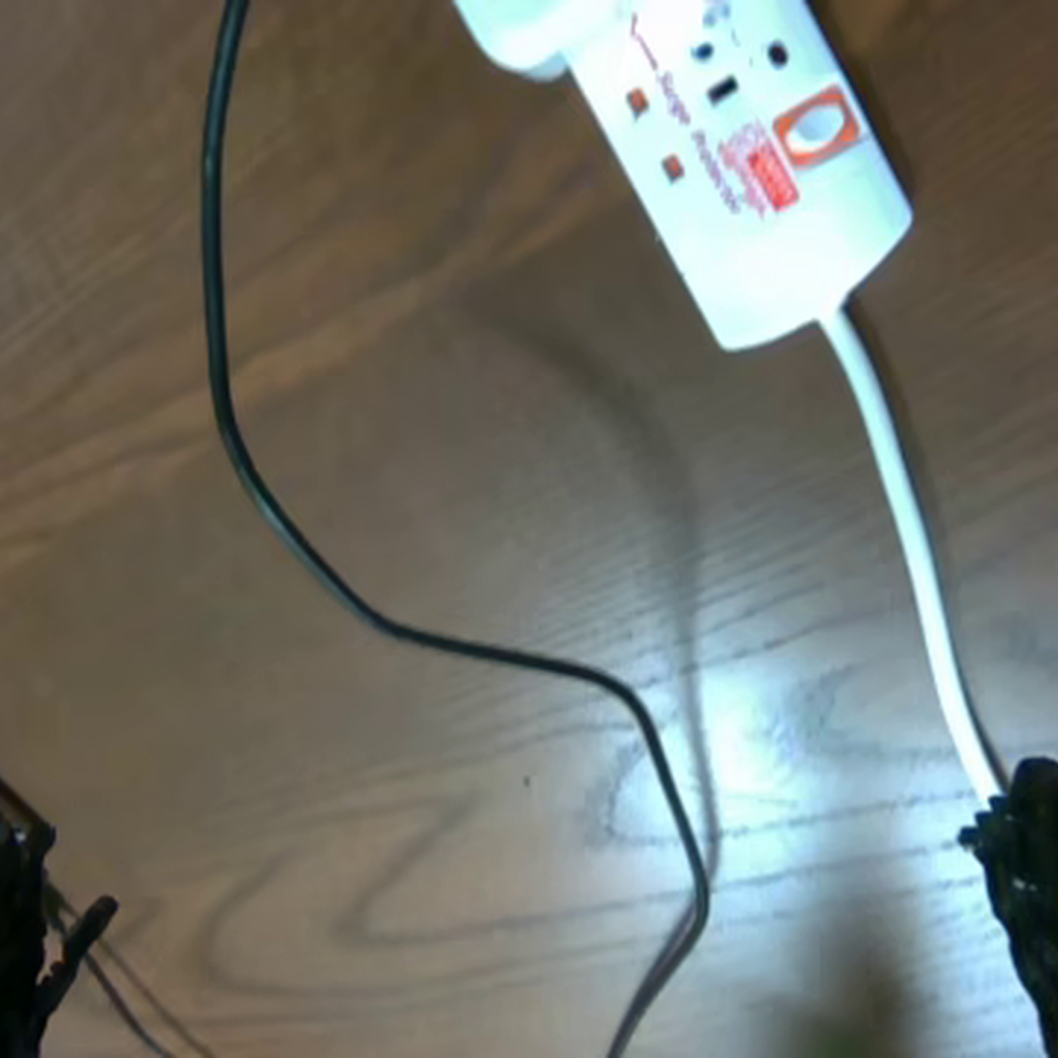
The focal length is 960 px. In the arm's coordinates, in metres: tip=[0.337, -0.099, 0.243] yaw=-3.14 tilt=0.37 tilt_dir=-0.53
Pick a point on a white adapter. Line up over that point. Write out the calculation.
White adapter: at (709, 74)
Where the gripper would land: (724, 458)
Gap right in the image ≈ -0.009 m
Gap up in the image ≈ 0.119 m
Image right, in the arm's axes = (cos(yaw), sin(yaw)) = (cos(-3.14), sin(-3.14)) = (-1.000, -0.002)
Image up, in the arm's axes = (-sin(yaw), cos(yaw)) = (0.002, -1.000)
Move = gap right × image right + gap up × image up = -0.009 × (-1.000, -0.002) + 0.119 × (0.002, -1.000) = (0.009, -0.119) m
Target = tip + move = (0.337, -0.099) + (0.009, -0.119) = (0.346, -0.218) m
Length of the move = √(0.009² + (-0.119)²) = 0.119 m
Lined up before moving (within 0.02 m)? 0.119 ≥ 0.02, so no
